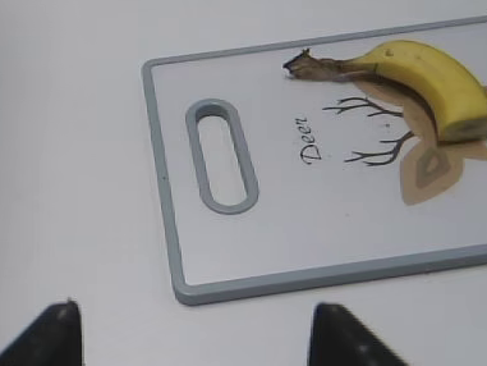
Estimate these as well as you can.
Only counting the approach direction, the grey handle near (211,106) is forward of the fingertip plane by 14.6 in.
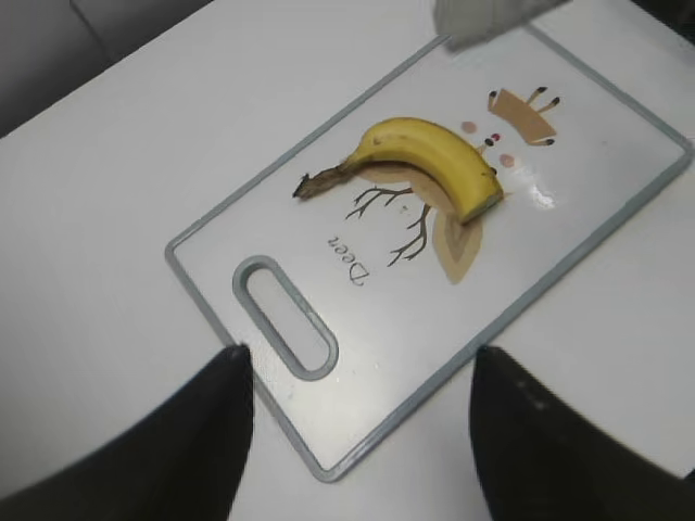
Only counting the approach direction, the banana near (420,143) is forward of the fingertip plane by 12.1 in.
